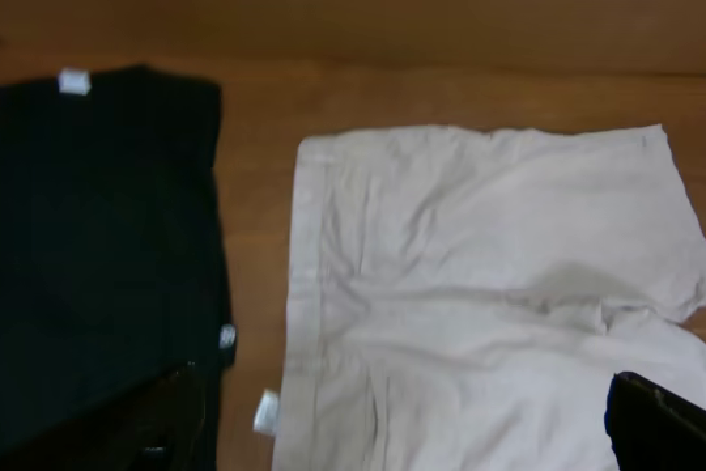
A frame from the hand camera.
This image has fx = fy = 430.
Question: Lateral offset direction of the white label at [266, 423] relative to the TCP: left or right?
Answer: Left, judging by the image.

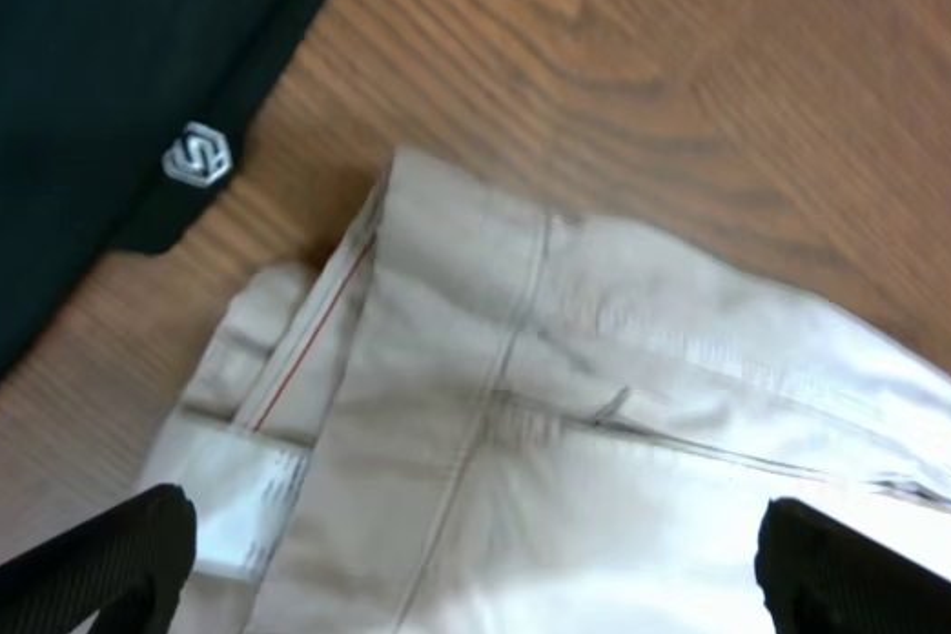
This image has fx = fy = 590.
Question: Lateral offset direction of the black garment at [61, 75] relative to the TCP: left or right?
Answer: Left, judging by the image.

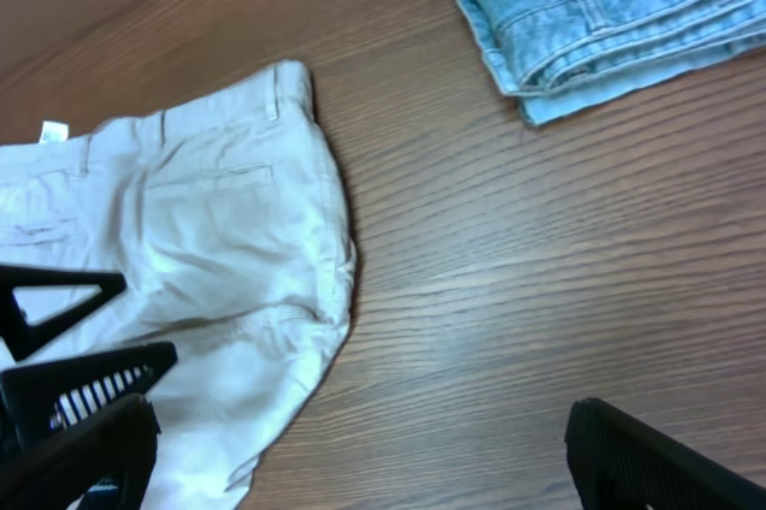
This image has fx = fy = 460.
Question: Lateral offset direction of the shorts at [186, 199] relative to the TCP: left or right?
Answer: Left, judging by the image.

